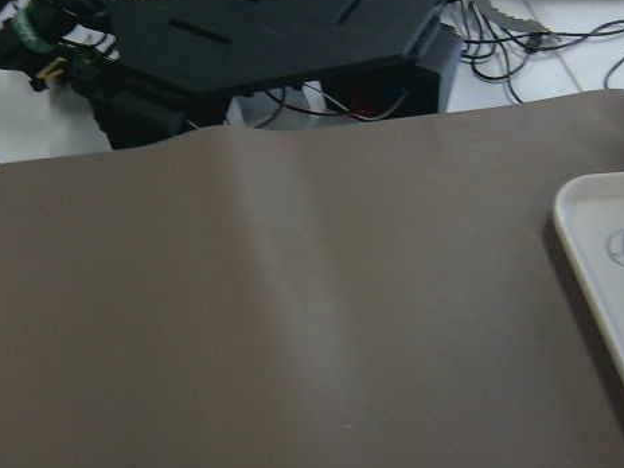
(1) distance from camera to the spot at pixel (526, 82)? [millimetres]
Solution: 633 mm.
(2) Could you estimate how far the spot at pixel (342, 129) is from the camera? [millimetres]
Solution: 441 mm or so.
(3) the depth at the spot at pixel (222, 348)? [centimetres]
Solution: The depth is 33.9 cm.
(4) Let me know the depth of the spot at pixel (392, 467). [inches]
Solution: Maybe 12.0 in.
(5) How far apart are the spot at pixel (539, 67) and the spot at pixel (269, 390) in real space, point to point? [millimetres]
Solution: Roughly 478 mm.
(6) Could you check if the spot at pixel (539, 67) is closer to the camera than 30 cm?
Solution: no
